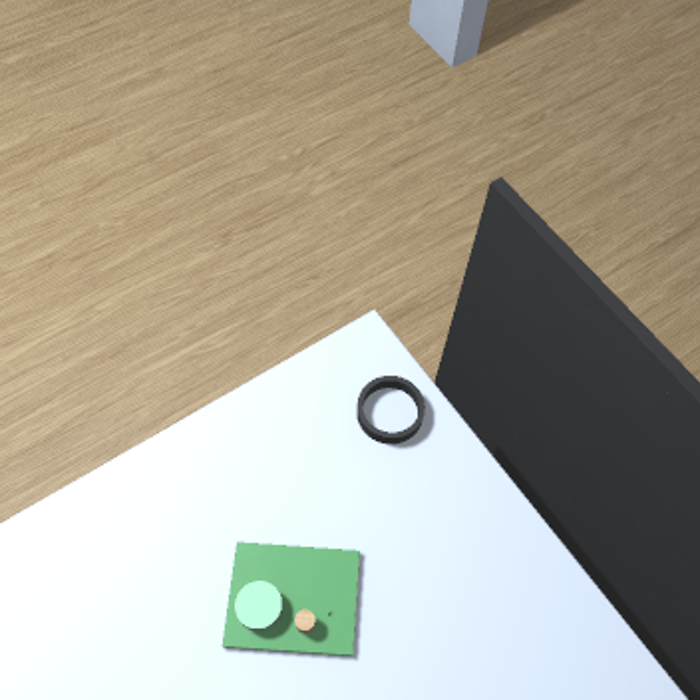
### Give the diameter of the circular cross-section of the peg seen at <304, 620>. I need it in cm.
2.3

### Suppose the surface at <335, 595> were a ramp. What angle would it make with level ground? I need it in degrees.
0

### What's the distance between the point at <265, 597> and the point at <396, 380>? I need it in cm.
33.0

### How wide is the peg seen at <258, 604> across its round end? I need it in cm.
5.4

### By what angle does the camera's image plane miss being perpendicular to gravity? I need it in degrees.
29

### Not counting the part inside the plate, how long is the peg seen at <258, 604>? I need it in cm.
2.3

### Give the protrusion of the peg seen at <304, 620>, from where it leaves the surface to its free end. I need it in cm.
2.6

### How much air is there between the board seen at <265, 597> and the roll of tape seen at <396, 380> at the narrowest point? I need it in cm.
14.9

